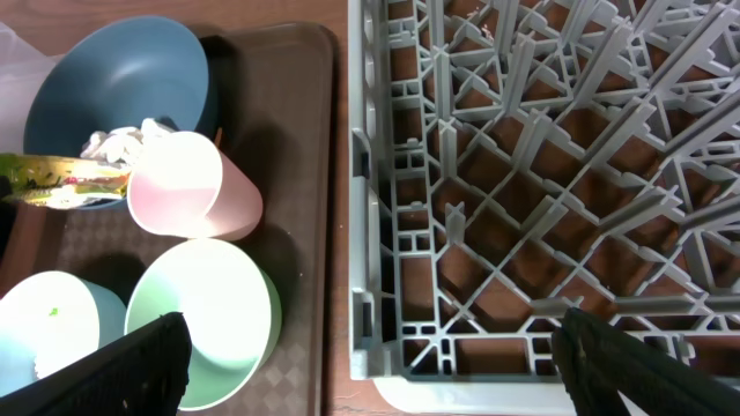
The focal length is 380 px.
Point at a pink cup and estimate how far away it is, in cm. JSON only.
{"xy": [193, 197], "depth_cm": 29.8}
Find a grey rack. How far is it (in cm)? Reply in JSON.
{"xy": [592, 203], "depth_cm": 27.8}
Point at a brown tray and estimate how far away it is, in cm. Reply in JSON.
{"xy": [88, 243], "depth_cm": 36.9}
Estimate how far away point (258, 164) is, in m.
0.351
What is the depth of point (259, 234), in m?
0.331
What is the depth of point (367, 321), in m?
0.210
